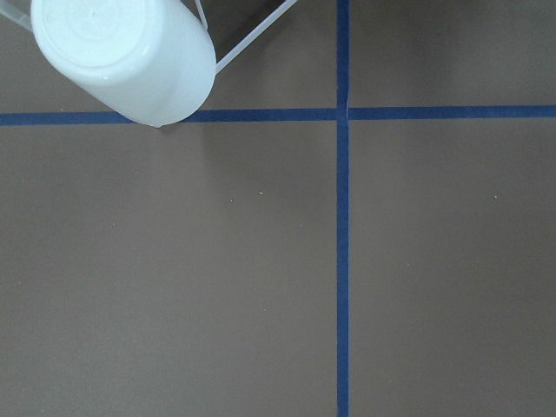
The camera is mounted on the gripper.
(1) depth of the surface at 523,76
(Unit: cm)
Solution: 32.2
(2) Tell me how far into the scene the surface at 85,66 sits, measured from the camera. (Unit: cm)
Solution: 16.8
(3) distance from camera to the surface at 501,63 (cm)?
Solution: 32.1
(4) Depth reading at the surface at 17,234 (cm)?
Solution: 33.9
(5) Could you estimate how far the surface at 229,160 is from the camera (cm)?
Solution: 33.1
